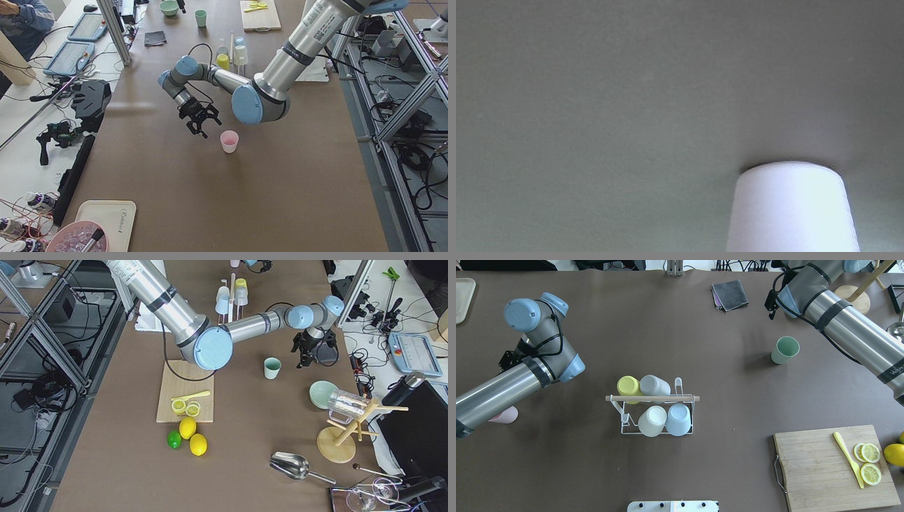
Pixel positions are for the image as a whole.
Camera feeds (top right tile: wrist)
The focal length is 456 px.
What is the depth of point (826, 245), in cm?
19.9
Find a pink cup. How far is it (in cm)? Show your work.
Location: (797, 242)
Endpoints: (728, 235), (856, 235)
Span in pixels = 856 − 728 = 128 px
Physical span ≈ 6.0 cm
Depth = focal length × physical span / span in pixels = 456 × 6.0 / 128 = 21.4 cm
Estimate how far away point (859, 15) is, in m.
0.12
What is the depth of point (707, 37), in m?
0.14
